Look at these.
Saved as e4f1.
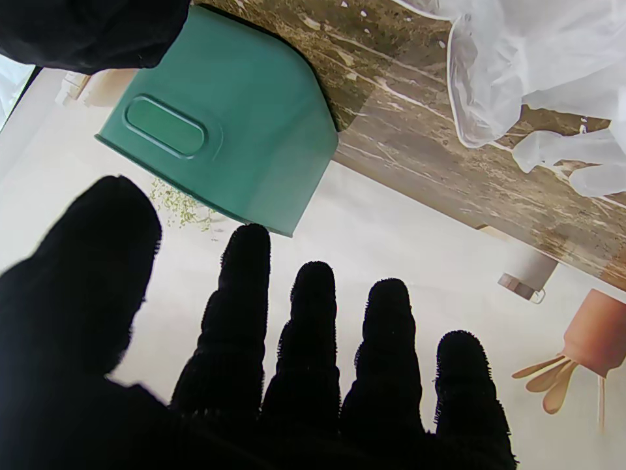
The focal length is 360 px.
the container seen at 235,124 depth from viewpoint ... 28 cm
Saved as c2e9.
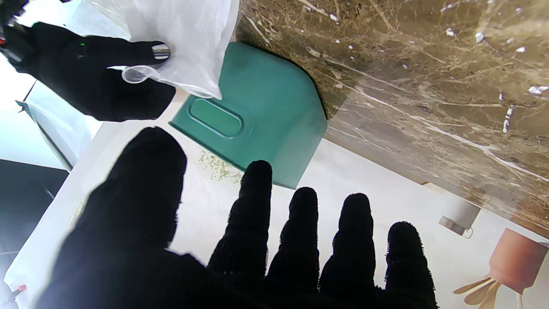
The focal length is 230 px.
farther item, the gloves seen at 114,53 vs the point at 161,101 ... The point at 161,101
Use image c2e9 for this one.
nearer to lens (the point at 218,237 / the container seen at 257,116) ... The container seen at 257,116
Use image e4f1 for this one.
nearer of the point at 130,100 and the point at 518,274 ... The point at 130,100
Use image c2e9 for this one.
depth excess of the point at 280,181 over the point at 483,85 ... 21 cm
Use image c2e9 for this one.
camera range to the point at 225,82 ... 30 cm
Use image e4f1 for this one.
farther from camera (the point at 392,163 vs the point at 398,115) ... The point at 392,163
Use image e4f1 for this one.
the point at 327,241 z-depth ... 65 cm
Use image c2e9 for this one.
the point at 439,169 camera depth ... 36 cm
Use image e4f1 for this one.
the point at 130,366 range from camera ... 74 cm
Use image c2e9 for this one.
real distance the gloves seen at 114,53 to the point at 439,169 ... 44 cm
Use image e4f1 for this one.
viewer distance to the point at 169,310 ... 72 cm
